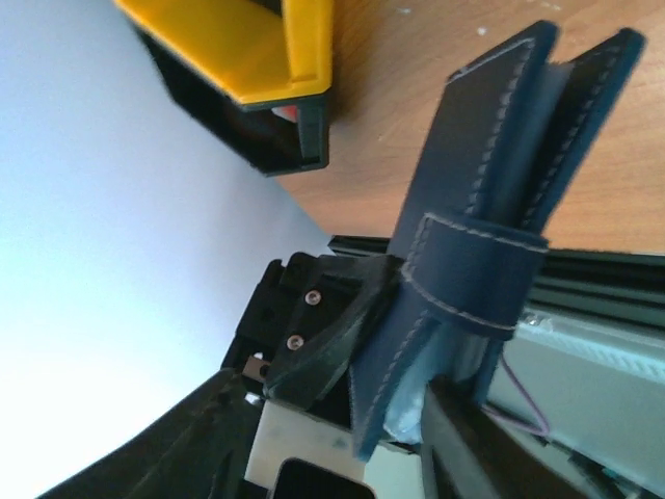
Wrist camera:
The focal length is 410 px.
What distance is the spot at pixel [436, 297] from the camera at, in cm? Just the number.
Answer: 8.8
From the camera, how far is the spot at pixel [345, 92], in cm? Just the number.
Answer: 34.6
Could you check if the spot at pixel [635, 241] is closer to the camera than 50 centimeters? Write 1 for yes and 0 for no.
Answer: 1
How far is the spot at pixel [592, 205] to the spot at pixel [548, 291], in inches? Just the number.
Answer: 5.5
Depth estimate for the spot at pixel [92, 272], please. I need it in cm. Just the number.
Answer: 65.0
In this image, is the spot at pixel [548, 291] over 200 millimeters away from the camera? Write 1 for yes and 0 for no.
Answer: 1
